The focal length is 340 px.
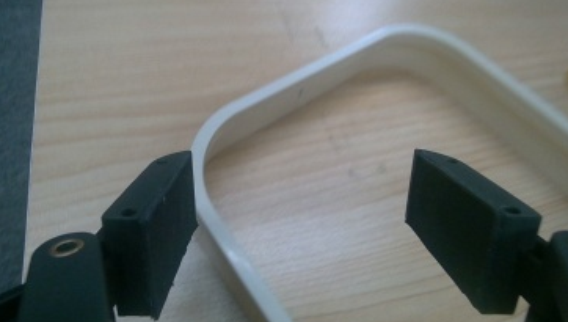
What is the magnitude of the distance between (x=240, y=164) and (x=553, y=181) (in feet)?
0.58

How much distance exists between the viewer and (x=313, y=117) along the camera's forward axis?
19.3 centimetres

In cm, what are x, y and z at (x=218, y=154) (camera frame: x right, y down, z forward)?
(-3.3, -0.3, 17.1)

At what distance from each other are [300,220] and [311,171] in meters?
0.03

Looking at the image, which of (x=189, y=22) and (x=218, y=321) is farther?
(x=189, y=22)

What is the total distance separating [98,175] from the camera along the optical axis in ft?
0.51

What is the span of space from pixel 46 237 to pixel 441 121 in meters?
0.21

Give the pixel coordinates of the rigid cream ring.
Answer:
(264, 110)

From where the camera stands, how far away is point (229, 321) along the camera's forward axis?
0.14m

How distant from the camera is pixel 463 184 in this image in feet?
0.27

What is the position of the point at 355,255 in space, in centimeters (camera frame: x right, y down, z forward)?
(3.2, 4.3, 15.7)

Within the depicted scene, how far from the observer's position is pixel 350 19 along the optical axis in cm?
24.2

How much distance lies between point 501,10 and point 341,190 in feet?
0.76

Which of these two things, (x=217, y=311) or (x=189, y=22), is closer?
(x=217, y=311)

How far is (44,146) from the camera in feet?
0.51

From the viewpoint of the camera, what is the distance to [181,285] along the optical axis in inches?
5.49

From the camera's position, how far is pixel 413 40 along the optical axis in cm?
22.7

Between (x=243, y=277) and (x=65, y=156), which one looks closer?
(x=243, y=277)
